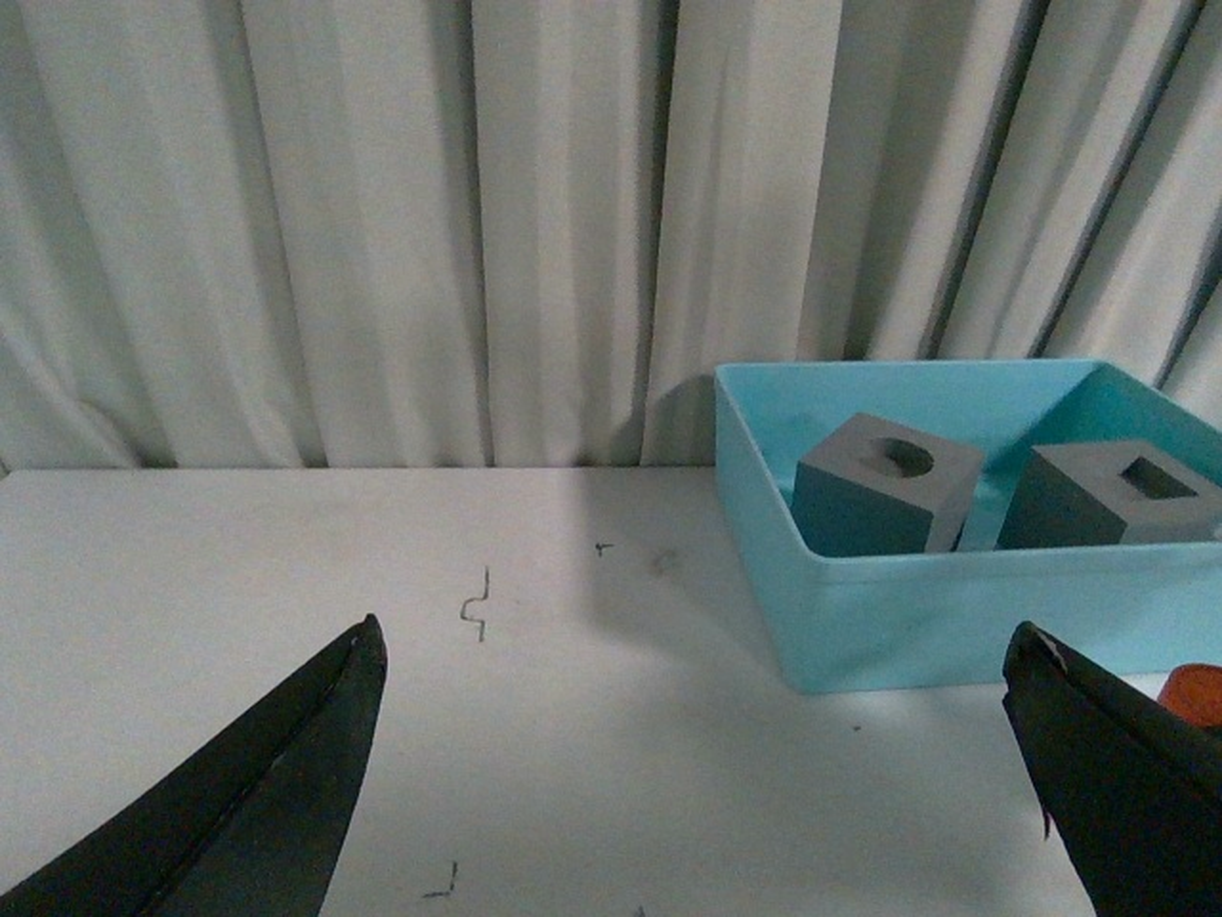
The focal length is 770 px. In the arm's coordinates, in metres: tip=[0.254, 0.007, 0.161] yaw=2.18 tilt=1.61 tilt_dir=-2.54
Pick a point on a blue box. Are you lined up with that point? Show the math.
Blue box: pixel (917, 612)
Where the gripper would land if it went straight down: below the picture
Error right in the picture ≈ 0.157 m
Error up in the picture ≈ 0.231 m
Picture right, in the arm's axes = (cos(yaw), sin(yaw)) = (cos(2.18), sin(2.18)) = (-0.572, 0.820)
Picture up, in the arm's axes = (-sin(yaw), cos(yaw)) = (-0.820, -0.572)
Move = error right × picture right + error up × picture up = 0.157 × (-0.572, 0.820) + 0.231 × (-0.820, -0.572) = (-0.279, -0.003) m
New position = tip + move = (0.254, 0.007) + (-0.279, -0.003) = (-0.025, 0.004) m
Length of the move = √((-0.279)² + (-0.003)²) = 0.279 m
Lined up (within 0.02 m)? 0.279 ≥ 0.02, so no
